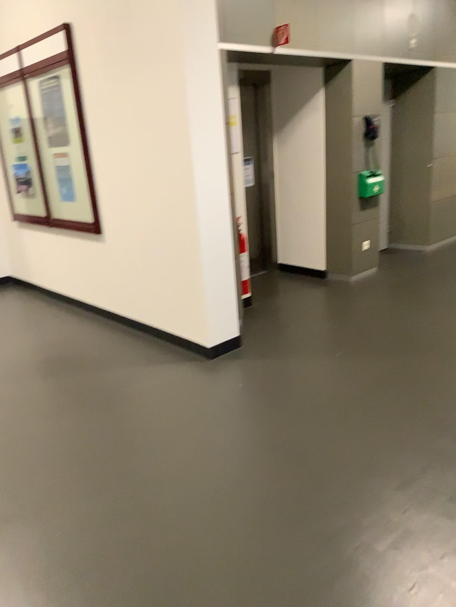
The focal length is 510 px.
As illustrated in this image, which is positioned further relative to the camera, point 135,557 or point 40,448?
point 40,448

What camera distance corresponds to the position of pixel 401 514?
2.02 meters

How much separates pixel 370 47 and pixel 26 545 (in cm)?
463

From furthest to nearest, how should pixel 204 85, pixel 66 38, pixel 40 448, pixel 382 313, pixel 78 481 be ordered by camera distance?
pixel 382 313 → pixel 66 38 → pixel 204 85 → pixel 40 448 → pixel 78 481

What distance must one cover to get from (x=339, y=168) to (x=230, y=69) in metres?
1.39

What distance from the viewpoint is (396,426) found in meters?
2.63

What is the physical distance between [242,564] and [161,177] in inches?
95.1

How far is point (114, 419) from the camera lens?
2.90 meters

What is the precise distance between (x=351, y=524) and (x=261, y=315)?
102 inches

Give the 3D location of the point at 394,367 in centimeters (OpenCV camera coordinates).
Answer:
(110, 46, 332)

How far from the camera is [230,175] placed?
4.33 m

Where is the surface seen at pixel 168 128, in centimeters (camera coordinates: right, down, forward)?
(-37, -108, 323)

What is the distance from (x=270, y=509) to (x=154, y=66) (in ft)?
8.69

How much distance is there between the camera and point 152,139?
3361 millimetres

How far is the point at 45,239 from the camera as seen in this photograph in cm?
499

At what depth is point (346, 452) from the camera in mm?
2443

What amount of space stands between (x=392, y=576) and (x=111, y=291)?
316 cm

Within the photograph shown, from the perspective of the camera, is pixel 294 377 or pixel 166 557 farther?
pixel 294 377

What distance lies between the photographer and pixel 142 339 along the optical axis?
409 cm

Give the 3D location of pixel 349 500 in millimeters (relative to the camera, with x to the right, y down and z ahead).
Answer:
(512, 854, 2121)

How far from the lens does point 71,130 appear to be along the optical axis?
4.09 meters

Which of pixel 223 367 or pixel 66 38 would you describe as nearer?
pixel 223 367

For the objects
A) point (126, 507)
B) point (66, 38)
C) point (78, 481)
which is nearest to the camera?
point (126, 507)
